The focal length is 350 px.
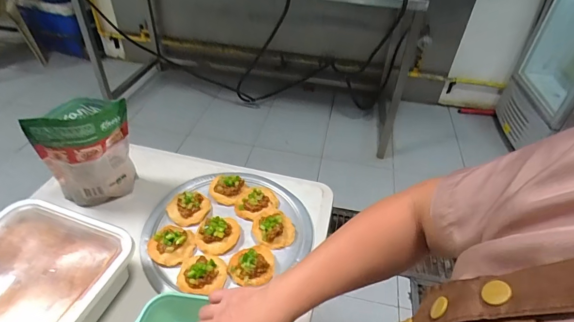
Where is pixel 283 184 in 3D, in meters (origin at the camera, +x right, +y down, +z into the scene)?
(-0.009, 0.053, 0.802)

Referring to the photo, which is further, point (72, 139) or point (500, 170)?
point (72, 139)

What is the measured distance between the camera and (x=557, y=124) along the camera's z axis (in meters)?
2.03

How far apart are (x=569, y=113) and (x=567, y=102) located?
0.238 feet

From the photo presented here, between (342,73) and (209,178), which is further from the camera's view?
(342,73)

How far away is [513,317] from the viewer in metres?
0.19

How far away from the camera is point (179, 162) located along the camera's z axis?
2.795 feet

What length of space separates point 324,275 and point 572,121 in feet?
7.66

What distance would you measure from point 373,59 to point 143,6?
1.68 metres

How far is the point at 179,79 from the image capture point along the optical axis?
2627 millimetres

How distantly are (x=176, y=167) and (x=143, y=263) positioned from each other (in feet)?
0.93

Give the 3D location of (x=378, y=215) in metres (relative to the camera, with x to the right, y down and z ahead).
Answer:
(0.101, 0.061, 0.393)

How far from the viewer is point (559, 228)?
0.631ft

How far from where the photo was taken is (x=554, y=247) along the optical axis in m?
0.19

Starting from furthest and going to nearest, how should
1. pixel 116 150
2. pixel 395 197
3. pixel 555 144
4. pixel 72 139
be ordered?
pixel 116 150 > pixel 72 139 > pixel 395 197 > pixel 555 144

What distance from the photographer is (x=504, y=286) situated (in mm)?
201

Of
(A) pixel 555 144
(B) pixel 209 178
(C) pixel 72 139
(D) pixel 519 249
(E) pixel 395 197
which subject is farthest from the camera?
(B) pixel 209 178

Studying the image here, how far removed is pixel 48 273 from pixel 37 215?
0.13m

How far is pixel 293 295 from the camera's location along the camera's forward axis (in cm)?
40.6

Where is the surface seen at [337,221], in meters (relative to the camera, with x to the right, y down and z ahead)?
(0.260, 0.311, 1.804)

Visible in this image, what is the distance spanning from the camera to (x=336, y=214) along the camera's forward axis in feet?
6.04

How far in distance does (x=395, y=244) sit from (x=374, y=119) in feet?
7.62
